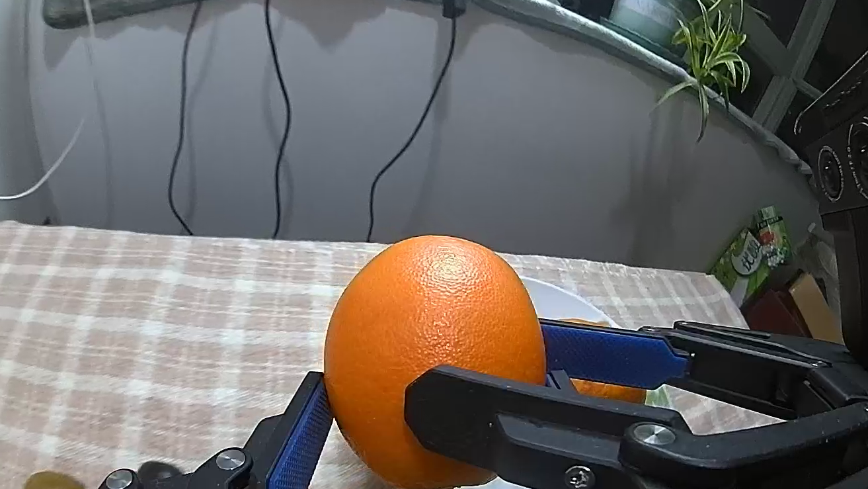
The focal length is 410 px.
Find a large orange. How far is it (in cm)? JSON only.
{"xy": [435, 300], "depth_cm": 9.6}
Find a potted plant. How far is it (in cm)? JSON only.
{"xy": [677, 7], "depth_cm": 38.4}
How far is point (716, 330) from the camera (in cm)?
12.1
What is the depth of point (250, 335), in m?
0.204
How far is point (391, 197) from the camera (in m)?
0.478
